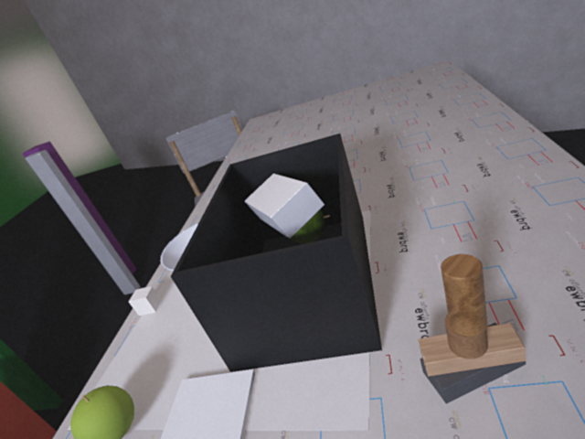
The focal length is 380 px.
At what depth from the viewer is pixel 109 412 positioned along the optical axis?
44.1 cm

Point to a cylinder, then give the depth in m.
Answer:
(464, 294), 0.321 m

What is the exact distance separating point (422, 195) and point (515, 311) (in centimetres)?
30.6

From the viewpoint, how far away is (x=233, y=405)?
1.475 feet

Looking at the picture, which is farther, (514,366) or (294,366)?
(294,366)

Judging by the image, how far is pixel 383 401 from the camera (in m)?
0.405

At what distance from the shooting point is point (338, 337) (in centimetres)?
45.0

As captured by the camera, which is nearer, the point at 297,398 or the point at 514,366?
the point at 514,366

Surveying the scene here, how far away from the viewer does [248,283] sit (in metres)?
0.416

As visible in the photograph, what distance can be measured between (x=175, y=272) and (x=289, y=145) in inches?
31.92

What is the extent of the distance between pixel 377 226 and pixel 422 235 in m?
0.086

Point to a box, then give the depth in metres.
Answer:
[284, 204], 0.511 metres

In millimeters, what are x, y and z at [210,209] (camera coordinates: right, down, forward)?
(-116, -14, 542)

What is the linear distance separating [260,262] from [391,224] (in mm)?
338

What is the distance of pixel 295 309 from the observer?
43.2 cm

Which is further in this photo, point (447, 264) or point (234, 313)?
point (234, 313)

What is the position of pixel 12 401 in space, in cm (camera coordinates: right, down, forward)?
(-107.8, 69.8, 146.8)

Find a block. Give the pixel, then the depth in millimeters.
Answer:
(145,301), 654 millimeters

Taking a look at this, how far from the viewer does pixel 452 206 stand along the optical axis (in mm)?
653

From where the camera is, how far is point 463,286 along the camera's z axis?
0.317 meters
